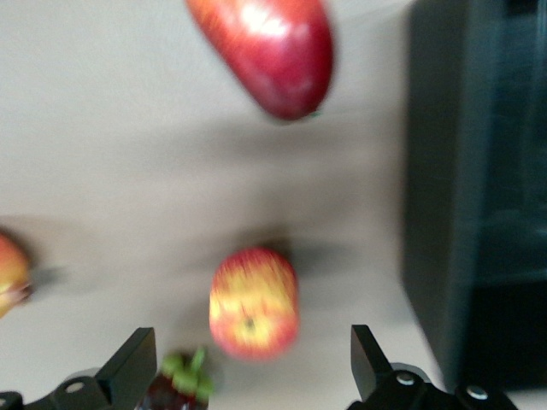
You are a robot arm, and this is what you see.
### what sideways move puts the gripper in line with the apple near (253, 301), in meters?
From here, 0.005 m left.

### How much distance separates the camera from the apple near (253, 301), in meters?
It's about 0.216 m away.

